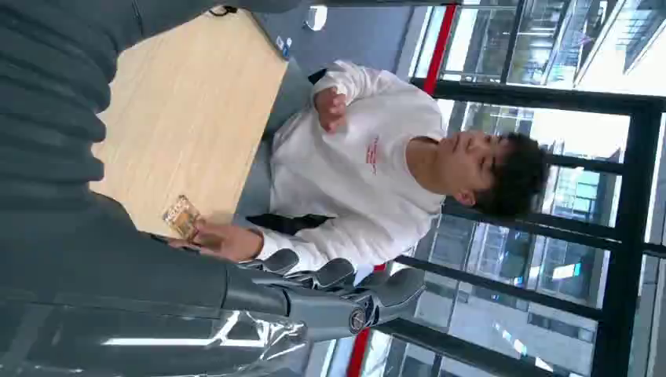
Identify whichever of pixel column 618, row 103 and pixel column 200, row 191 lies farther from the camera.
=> Pixel column 618, row 103
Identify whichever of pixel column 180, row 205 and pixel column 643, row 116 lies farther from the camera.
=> Pixel column 643, row 116
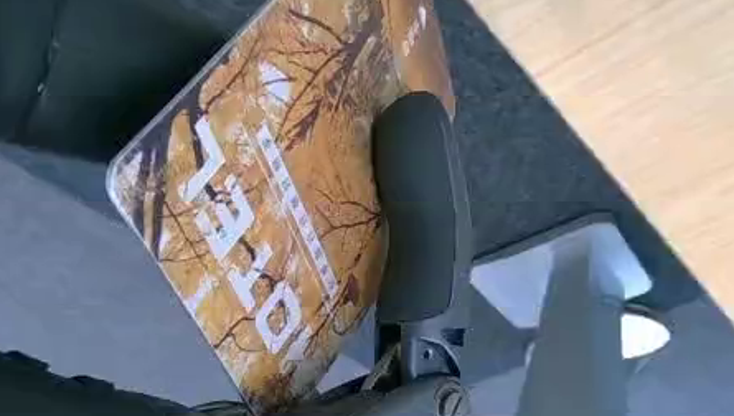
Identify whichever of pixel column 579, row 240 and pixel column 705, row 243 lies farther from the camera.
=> Pixel column 579, row 240
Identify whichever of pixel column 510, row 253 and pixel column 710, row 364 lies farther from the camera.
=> Pixel column 710, row 364
